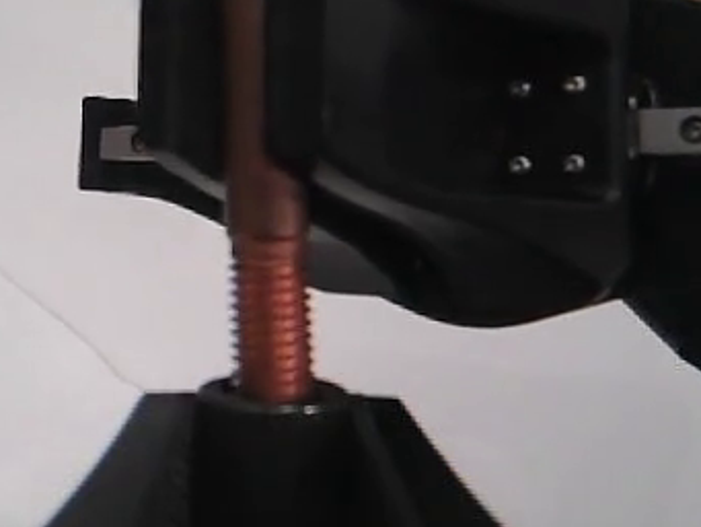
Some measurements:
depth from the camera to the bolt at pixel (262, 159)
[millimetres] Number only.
107
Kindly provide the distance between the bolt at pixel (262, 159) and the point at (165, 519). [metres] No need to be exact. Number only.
0.04
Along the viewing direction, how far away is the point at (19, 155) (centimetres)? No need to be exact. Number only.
72
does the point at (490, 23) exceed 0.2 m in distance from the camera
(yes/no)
No
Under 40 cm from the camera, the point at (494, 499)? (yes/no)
No
